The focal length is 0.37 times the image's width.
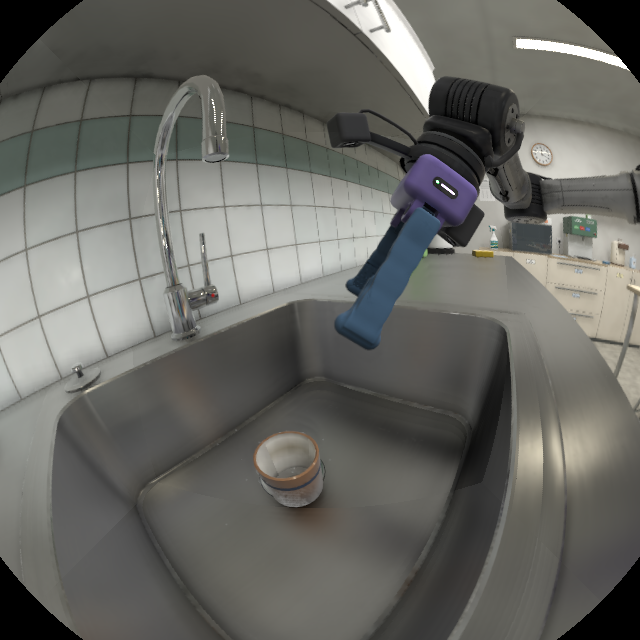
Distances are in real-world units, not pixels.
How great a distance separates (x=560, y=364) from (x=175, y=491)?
19.23 inches

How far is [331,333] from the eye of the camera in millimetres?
460

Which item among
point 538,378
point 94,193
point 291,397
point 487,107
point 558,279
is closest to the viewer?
point 487,107

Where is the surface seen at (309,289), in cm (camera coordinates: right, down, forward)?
(-2.5, -7.2, 56.5)

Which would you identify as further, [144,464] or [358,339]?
[144,464]

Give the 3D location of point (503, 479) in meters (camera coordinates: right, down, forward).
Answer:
(0.098, 0.085, 0.081)

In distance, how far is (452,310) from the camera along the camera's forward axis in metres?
0.310

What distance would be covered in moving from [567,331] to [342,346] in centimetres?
38.1

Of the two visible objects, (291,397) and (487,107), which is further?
(291,397)

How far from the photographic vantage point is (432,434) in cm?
30.8

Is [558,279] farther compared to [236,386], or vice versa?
[558,279]

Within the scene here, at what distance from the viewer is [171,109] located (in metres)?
0.187

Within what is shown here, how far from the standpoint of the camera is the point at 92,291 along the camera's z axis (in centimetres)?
26.0

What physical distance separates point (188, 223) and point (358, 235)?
0.630m

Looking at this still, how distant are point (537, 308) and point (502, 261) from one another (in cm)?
68.9

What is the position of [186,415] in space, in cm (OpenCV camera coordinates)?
(-20.1, 14.4, 30.3)

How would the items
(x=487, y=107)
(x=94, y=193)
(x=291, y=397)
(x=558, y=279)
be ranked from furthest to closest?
(x=558, y=279) → (x=291, y=397) → (x=94, y=193) → (x=487, y=107)

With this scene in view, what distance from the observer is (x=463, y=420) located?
315 millimetres

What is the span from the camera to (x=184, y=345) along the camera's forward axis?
1.004 feet

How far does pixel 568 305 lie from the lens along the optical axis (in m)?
1.538

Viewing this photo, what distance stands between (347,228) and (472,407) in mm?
684

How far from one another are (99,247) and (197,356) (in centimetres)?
25.2

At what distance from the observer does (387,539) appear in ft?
0.563
